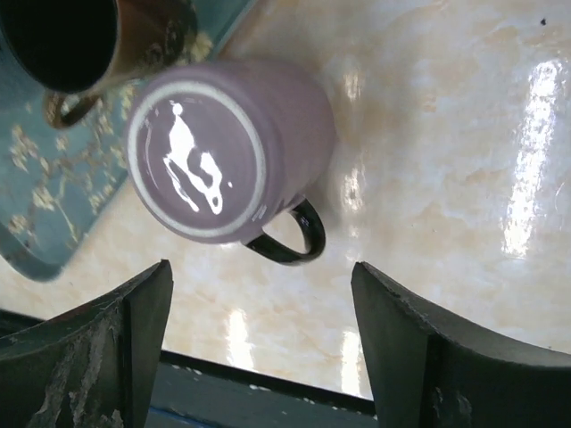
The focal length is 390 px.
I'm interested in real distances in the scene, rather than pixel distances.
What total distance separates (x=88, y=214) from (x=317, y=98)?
21.7 cm

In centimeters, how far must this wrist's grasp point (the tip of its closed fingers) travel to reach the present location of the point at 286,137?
5.5

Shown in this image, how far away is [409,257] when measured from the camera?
24.2cm

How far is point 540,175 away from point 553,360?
17.4 cm

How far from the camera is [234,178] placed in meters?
0.155

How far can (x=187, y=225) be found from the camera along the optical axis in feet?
0.561

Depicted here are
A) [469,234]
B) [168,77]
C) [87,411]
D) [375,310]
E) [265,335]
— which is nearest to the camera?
[87,411]

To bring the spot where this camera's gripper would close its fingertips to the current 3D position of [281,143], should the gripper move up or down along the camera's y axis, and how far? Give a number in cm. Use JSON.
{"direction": "up", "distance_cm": 5.0}

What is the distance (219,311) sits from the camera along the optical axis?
1.016 feet

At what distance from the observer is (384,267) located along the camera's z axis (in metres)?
0.250

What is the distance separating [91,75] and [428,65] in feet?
0.557

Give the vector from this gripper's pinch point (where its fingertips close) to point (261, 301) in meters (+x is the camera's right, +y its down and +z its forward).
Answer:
(-0.009, 0.045, 0.144)

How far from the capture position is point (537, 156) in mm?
201

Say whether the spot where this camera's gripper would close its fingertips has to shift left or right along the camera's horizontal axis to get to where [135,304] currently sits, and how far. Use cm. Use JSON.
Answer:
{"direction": "left", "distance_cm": 3.2}

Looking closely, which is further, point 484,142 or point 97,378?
point 484,142

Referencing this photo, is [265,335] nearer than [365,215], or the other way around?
[365,215]

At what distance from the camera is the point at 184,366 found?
0.347 m

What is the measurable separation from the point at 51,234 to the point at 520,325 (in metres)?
0.371

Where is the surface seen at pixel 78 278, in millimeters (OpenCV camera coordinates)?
(-195, 61, 354)

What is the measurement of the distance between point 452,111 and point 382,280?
129 mm

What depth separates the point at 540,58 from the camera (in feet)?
0.615

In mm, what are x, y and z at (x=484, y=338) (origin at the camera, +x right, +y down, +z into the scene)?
(41, 26, 80)

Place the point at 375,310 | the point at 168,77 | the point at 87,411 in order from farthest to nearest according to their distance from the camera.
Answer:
1. the point at 168,77
2. the point at 375,310
3. the point at 87,411

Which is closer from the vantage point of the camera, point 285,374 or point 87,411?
point 87,411

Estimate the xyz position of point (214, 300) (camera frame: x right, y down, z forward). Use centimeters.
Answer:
(-5.7, 6.9, 30.7)

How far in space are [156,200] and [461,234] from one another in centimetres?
17.1

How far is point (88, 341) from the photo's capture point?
0.255ft
